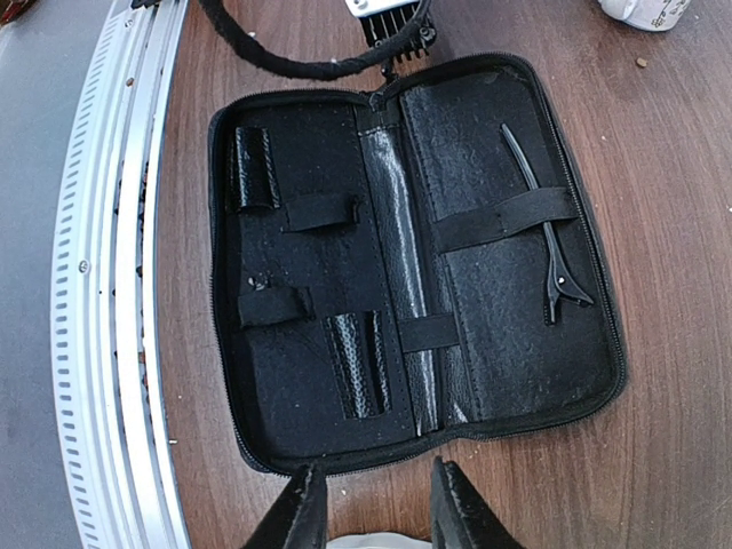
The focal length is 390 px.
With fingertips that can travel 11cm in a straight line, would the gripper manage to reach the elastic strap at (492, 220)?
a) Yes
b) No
b) No
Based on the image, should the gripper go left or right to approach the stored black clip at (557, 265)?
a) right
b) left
a) right
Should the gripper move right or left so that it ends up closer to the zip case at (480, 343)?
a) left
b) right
b) right
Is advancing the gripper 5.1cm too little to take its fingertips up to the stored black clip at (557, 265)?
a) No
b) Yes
b) Yes
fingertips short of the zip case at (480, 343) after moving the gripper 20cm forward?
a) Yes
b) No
b) No
